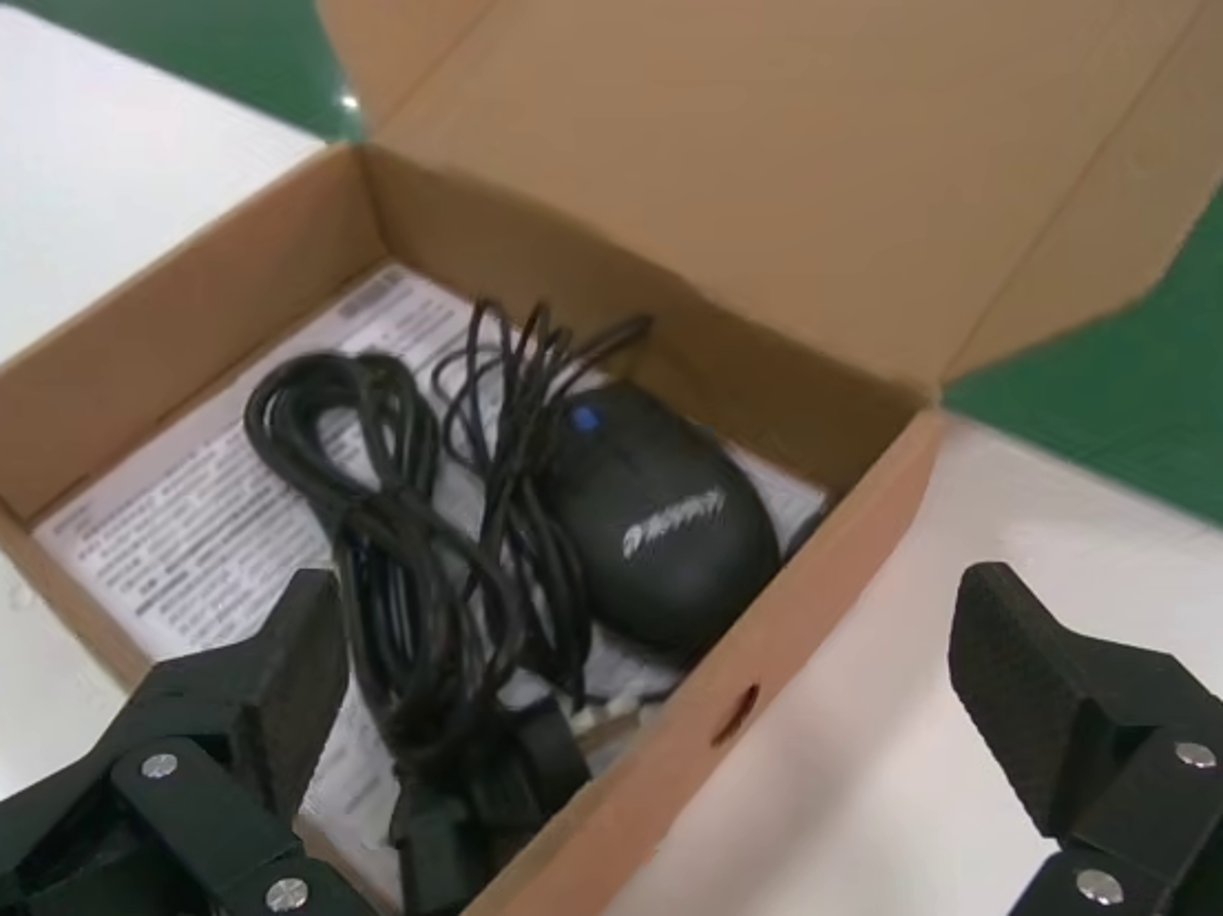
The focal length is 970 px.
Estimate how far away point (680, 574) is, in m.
0.238
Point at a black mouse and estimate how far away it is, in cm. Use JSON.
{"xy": [651, 498], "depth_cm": 24.7}
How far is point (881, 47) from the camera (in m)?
0.286
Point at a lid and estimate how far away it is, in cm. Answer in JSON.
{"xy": [918, 171], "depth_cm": 26.6}
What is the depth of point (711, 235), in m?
0.280
